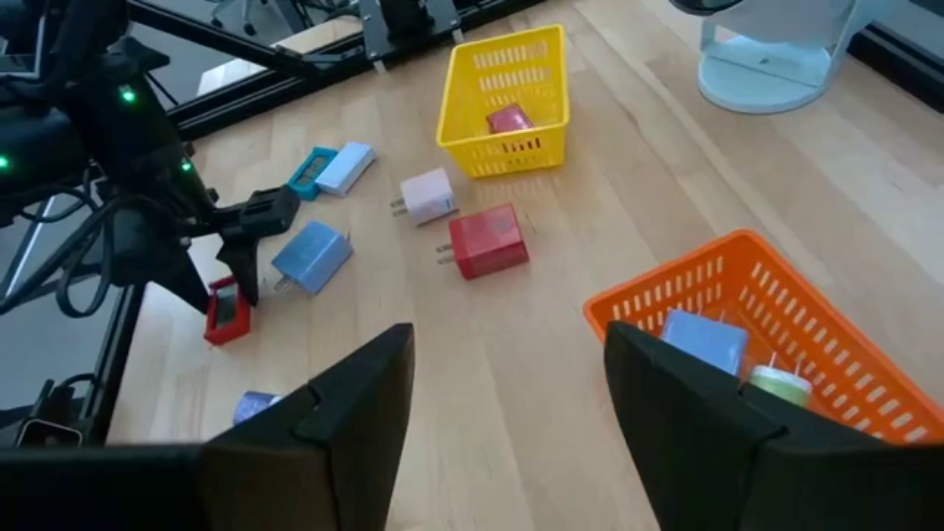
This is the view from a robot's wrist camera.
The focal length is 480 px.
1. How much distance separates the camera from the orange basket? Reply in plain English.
It's roughly 303 mm from the lens.
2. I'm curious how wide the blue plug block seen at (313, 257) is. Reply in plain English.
About 54 mm.
